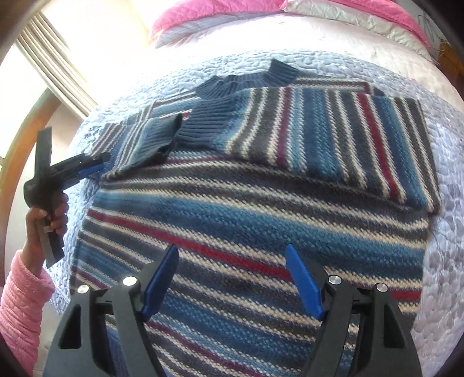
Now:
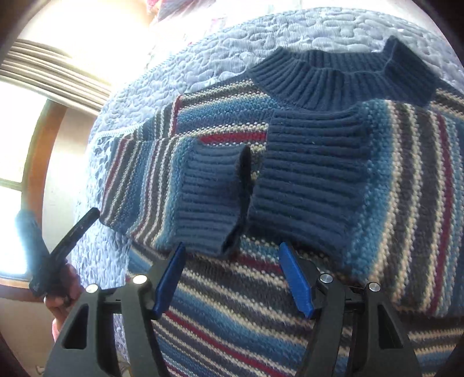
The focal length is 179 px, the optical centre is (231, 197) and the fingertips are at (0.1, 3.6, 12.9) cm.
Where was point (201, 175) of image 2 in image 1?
[157, 129]
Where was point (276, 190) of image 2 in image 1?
[189, 128]
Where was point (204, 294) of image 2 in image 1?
[142, 189]
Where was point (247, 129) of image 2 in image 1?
[186, 112]
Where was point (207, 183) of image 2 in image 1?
[159, 132]
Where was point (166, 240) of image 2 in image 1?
[129, 165]
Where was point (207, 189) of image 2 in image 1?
[158, 134]
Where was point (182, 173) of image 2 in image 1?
[147, 132]
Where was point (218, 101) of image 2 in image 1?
[176, 102]
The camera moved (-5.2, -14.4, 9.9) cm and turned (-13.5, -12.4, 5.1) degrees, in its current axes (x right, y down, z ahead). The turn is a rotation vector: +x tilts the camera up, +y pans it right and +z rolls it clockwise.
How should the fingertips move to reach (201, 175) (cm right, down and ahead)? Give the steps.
Match in image 1: (157, 129)
Lens distortion: too large to triangulate
Estimated depth ≈ 15.2 cm
Right of the camera = (x - centre x) * depth / focal length = (201 - 231) * 15.2 / 179 = -2.5 cm
Down from the camera = (y - centre y) * depth / focal length = (175 - 197) * 15.2 / 179 = -1.9 cm
From the fingertips = (right, down, depth) - fingertips = (-2.5, -1.9, 15.2) - (0.1, 3.6, 12.9) = (-2.6, -5.5, 2.3) cm
Between the fingers? no
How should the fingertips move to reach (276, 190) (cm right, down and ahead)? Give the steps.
Match in image 1: (189, 128)
Lens distortion: too large to triangulate
Estimated depth ≈ 11.8 cm
Right of the camera = (x - centre x) * depth / focal length = (276 - 231) * 11.8 / 179 = 3.0 cm
Down from the camera = (y - centre y) * depth / focal length = (190 - 197) * 11.8 / 179 = -0.5 cm
From the fingertips = (right, down, depth) - fingertips = (3.0, -0.5, 11.8) - (0.1, 3.6, 12.9) = (2.9, -4.1, -1.1) cm
Between the fingers? no
